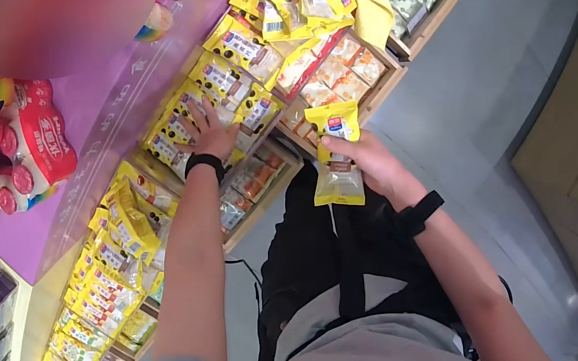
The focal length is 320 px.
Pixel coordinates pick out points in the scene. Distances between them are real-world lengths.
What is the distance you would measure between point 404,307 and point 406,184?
0.506 ft

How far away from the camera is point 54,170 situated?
276mm

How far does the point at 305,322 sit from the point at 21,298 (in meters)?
0.506

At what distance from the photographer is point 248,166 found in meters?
0.855

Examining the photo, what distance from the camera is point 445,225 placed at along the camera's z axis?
335mm

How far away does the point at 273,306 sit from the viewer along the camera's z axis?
0.449 m

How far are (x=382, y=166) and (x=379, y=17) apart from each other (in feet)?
0.831

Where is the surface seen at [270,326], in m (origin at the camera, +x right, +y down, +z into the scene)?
(-0.024, 0.212, 0.430)

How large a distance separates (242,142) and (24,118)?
401mm

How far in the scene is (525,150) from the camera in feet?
3.981

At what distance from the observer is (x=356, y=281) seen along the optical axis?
386 mm

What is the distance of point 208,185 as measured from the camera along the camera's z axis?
1.405 feet

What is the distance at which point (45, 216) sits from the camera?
0.348 metres

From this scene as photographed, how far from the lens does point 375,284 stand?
382 millimetres

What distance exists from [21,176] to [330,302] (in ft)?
1.245

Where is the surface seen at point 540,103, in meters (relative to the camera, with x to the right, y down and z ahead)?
(1.239, -0.353, 1.156)

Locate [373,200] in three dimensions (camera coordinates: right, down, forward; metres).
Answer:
(0.114, 0.027, 0.422)
